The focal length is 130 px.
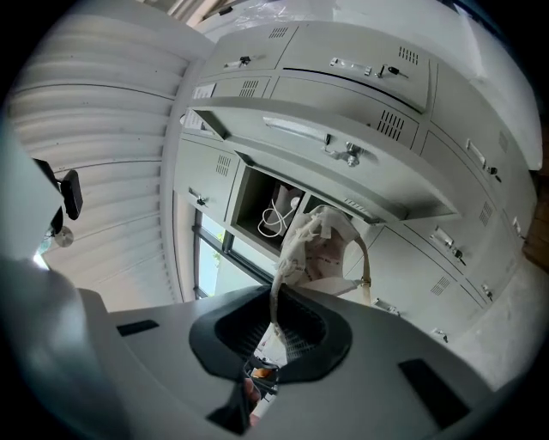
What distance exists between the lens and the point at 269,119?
14.3 centimetres

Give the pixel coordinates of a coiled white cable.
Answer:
(280, 216)

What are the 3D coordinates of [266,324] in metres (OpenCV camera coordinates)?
(-0.008, 0.091, 0.096)

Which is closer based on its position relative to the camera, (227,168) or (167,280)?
(227,168)

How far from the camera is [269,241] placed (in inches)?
19.54

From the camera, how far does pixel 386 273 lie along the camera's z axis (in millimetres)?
299

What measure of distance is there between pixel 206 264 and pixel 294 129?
2397 millimetres

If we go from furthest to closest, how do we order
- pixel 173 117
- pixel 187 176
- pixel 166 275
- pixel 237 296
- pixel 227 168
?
pixel 166 275
pixel 173 117
pixel 187 176
pixel 227 168
pixel 237 296

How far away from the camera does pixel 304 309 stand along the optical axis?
0.240ft

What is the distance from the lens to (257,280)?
147.0cm

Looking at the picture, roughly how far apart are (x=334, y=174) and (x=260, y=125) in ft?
0.464

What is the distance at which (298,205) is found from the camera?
0.425 m

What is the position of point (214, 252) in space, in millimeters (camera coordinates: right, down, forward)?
(-923, 477, 1808)

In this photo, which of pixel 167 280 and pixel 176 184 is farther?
pixel 167 280

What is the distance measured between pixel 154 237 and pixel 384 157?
246.3 centimetres

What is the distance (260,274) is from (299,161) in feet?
4.855

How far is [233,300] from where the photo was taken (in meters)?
0.077

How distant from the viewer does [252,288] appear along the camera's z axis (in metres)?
0.098
